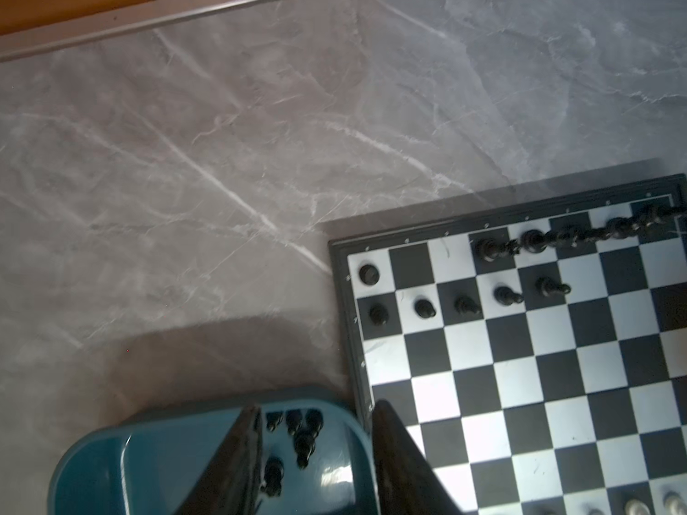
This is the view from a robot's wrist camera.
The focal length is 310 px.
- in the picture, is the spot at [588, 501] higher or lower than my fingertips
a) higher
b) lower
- b) lower
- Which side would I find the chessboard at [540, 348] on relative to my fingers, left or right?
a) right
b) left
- a) right
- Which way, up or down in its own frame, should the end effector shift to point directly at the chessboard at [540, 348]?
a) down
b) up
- a) down
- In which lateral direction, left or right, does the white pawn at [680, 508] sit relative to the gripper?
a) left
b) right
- b) right
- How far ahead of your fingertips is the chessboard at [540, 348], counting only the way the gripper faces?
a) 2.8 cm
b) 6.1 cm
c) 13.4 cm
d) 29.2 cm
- c) 13.4 cm
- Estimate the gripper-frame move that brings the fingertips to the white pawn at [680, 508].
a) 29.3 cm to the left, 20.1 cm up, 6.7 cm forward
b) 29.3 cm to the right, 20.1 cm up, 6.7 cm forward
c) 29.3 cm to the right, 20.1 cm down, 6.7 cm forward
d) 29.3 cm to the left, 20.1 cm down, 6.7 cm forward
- c) 29.3 cm to the right, 20.1 cm down, 6.7 cm forward
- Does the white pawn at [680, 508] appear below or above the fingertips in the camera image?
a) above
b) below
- b) below
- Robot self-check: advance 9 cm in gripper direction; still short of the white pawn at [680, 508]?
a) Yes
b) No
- b) No
